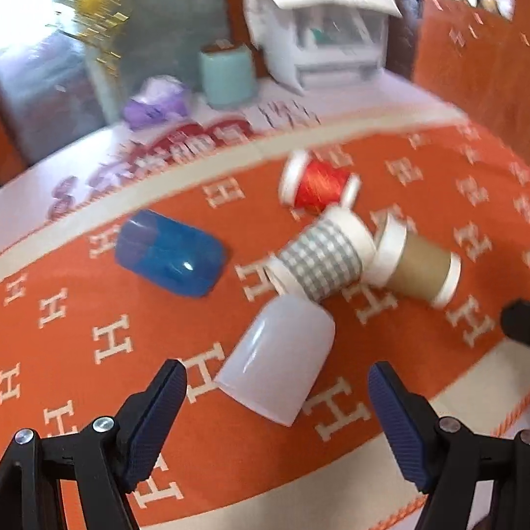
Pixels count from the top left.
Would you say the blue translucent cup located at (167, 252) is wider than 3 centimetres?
yes
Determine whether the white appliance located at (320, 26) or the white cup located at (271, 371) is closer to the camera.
white cup
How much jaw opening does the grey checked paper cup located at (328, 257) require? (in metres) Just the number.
0.061
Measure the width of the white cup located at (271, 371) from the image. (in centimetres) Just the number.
6.5
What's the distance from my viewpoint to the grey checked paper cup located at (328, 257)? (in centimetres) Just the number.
25.3
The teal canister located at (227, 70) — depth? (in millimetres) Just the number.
479
